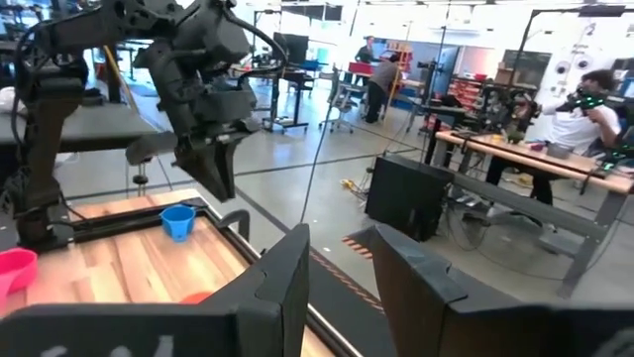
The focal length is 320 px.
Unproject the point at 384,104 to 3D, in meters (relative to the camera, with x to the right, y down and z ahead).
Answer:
(1.241, -1.337, 5.639)

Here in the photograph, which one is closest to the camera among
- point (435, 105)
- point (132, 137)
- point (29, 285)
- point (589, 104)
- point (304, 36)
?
point (29, 285)

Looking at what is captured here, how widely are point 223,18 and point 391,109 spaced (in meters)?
5.746

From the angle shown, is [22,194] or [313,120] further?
[313,120]

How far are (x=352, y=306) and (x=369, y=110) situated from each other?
4.281 metres

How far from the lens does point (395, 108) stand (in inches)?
228.31

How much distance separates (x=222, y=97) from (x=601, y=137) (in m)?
3.233

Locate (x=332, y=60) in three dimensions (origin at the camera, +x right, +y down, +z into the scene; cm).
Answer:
(29.8, -196.0, 525.1)

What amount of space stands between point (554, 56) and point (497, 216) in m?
2.611

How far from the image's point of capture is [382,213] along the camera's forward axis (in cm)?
274.3

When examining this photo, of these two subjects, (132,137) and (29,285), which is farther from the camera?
(132,137)

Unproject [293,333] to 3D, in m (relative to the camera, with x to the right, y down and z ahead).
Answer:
(-0.005, 0.035, 0.073)

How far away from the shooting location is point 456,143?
260.4 cm

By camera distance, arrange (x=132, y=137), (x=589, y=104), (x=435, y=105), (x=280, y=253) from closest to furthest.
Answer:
1. (x=280, y=253)
2. (x=132, y=137)
3. (x=589, y=104)
4. (x=435, y=105)

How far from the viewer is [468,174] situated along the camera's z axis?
2.992 m

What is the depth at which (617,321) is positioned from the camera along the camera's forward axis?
36 millimetres

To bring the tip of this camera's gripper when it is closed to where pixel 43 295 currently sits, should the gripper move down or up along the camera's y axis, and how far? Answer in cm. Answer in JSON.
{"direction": "down", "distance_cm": 18.8}

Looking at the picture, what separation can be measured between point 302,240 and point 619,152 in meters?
3.108

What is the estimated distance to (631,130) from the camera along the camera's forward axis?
2319 millimetres

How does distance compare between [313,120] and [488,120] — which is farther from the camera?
[313,120]

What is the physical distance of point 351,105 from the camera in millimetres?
5666

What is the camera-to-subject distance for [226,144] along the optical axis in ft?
1.370

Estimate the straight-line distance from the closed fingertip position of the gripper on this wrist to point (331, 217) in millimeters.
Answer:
2687

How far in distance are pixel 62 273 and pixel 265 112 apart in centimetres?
491.8

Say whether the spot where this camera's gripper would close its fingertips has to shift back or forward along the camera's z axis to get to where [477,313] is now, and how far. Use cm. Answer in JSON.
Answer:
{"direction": "back", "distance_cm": 5.6}

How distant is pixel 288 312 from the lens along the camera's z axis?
0.063 m

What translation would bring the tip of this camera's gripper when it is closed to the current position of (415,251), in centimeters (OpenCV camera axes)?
(1.6, 0.0, -2.5)
